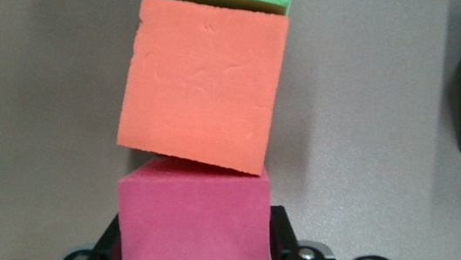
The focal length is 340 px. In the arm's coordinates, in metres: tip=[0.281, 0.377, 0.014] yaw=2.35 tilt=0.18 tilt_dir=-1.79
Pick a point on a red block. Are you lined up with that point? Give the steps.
Red block: at (195, 235)
Where the gripper would land: (202, 219)
Offset right in the picture ≈ 0.003 m
Offset up in the picture ≈ 0.006 m (measured parallel to the ground, though from here the point appears below the landing spot)
Picture right, in the arm's axes = (cos(yaw), sin(yaw)) = (cos(2.35), sin(2.35)) = (-0.703, 0.711)
Picture up, in the arm's axes = (-sin(yaw), cos(yaw)) = (-0.711, -0.703)
Move = offset right × picture right + offset up × picture up = 0.003 × (-0.703, 0.711) + 0.006 × (-0.711, -0.703) = (-0.006, -0.002) m
Target = tip + move = (0.281, 0.377) + (-0.006, -0.002) = (0.275, 0.375) m
Distance to move = √((-0.006)² + (-0.002)²) = 0.006 m
Lined up (within 0.02 m)? 0.006 < 0.02, so yes
